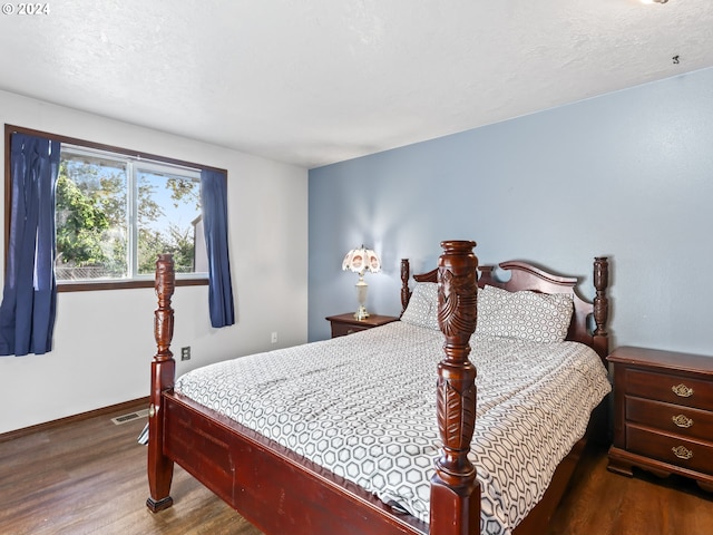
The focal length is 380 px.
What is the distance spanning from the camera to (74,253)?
2867 millimetres

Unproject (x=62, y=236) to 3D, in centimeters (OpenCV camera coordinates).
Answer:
(-216, -23, 280)

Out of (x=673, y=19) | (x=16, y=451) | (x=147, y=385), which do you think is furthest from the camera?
(x=147, y=385)

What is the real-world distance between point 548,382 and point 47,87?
3.37 meters

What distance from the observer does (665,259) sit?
7.86ft

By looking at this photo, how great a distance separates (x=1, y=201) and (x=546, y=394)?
3398 mm

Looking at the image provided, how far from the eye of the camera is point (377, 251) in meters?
3.92

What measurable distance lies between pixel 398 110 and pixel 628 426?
98.5 inches

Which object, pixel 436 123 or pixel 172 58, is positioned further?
pixel 436 123

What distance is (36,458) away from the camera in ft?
7.53

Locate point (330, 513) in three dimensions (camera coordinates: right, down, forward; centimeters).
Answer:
(-8, 71, 110)

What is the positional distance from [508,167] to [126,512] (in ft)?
10.7

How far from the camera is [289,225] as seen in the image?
4363 millimetres

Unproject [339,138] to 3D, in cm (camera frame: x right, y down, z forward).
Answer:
(-16, -117, 347)

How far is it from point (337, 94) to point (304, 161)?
1709 millimetres

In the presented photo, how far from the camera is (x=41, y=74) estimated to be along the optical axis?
2266 mm

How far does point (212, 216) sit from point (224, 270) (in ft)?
1.69

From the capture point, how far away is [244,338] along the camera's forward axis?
3.93 meters

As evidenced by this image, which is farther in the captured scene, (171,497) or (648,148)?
(648,148)

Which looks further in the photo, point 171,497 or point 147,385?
point 147,385

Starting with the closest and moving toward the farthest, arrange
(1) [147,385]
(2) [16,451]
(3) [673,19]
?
(3) [673,19], (2) [16,451], (1) [147,385]

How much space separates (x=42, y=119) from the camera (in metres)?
2.67

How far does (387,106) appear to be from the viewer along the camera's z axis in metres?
2.77
